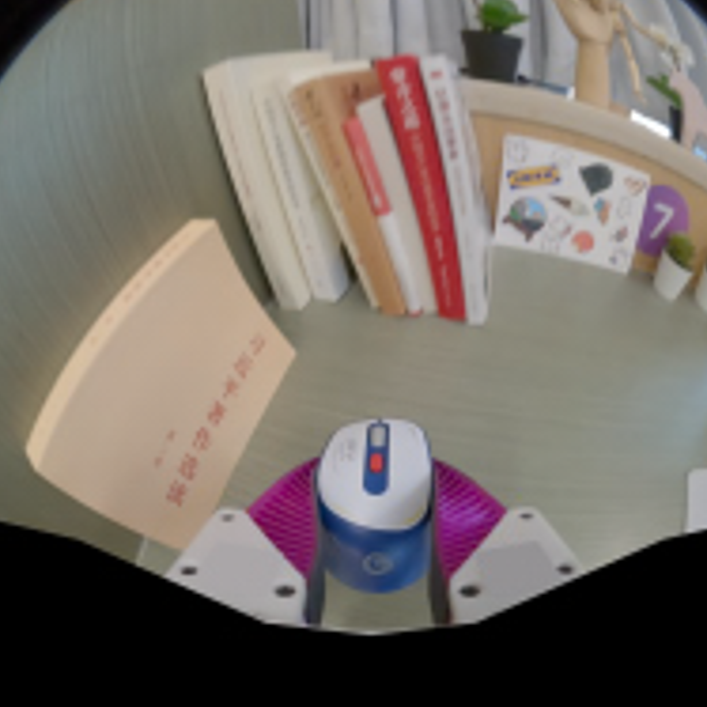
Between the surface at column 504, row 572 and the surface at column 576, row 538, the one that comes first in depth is the surface at column 504, row 572.
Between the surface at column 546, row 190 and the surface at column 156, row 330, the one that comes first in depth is the surface at column 156, row 330.
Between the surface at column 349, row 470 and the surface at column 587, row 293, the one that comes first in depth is the surface at column 349, row 470.
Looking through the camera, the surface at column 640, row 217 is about 274 mm away.
